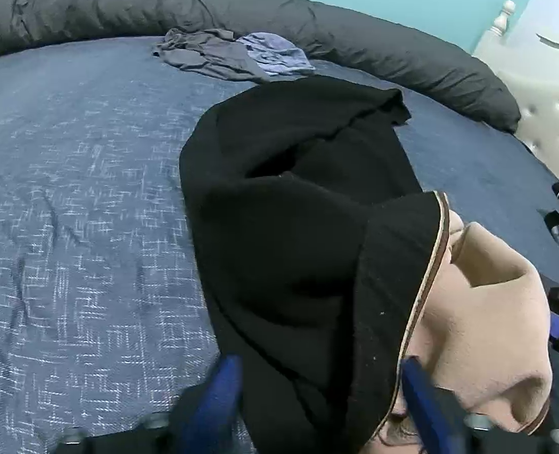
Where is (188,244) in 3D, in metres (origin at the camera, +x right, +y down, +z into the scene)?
(-0.064, 0.011, 0.215)

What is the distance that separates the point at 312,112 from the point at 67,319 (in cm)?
35.5

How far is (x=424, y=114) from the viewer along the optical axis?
680 millimetres

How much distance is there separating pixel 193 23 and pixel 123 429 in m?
0.747

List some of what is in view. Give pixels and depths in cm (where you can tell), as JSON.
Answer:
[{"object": "long dark grey rolled duvet", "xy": [225, 14], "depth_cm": 60.7}, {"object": "blue-grey patterned bedspread", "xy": [42, 232]}]

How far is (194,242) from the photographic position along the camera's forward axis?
21.1cm

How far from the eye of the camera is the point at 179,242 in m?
0.214

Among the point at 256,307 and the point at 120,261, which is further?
the point at 120,261

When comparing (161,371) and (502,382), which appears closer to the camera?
(502,382)

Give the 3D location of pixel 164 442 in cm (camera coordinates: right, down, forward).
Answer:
(-3.2, 5.3, 6.2)

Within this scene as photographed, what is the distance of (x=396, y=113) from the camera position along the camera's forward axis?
1.816 ft

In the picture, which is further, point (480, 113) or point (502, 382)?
point (480, 113)

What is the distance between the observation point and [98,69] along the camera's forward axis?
1.356 ft

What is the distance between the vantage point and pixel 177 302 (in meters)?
0.184

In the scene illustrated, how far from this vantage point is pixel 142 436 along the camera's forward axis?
0.204 feet

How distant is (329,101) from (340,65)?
0.409 m

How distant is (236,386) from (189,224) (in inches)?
6.09

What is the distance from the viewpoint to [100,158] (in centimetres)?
25.6
